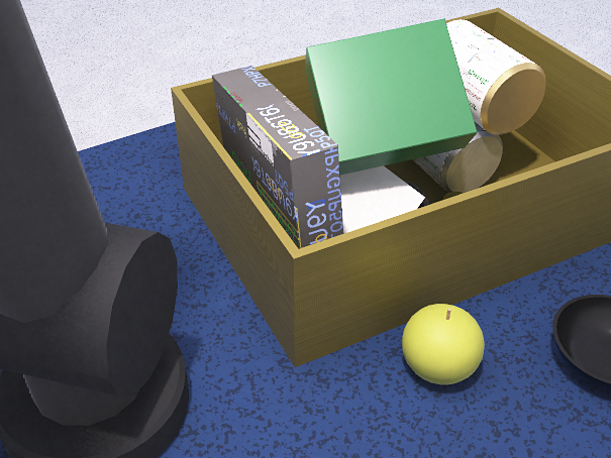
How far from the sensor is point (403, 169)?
78.4 cm

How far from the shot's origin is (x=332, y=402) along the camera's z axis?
0.565 metres

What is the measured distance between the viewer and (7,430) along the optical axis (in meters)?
0.503

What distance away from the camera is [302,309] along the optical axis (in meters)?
0.548

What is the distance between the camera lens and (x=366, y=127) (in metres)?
0.606

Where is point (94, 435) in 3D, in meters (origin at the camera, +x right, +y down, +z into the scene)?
(-0.144, 0.141, 0.501)

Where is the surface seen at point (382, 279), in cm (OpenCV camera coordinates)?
(6.0, 4.0, 57.2)

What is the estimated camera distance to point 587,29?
2.497 m

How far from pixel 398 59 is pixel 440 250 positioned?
16.6 cm

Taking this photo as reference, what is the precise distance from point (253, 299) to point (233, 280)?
0.108 feet

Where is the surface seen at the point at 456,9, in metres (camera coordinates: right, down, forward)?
(0.536, -0.778, 2.615)

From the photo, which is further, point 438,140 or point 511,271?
point 511,271

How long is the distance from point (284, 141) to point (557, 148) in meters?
0.371

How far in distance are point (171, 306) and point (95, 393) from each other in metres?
0.077

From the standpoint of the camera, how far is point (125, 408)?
1.697ft

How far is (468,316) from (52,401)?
30.5 centimetres

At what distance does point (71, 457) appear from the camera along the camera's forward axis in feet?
1.600

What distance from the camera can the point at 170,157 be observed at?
0.805 m

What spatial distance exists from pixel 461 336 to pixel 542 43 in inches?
14.51
